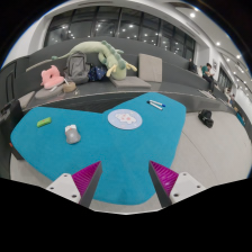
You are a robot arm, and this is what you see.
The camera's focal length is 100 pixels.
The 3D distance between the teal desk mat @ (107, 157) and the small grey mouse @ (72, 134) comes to 0.186 metres.
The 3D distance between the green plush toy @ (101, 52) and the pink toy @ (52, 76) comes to 0.726 metres.
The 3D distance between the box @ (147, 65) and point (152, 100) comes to 0.895 metres.
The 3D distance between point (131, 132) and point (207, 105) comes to 2.573 metres.
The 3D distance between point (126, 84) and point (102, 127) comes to 0.722 metres.
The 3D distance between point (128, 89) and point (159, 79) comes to 0.871 metres.
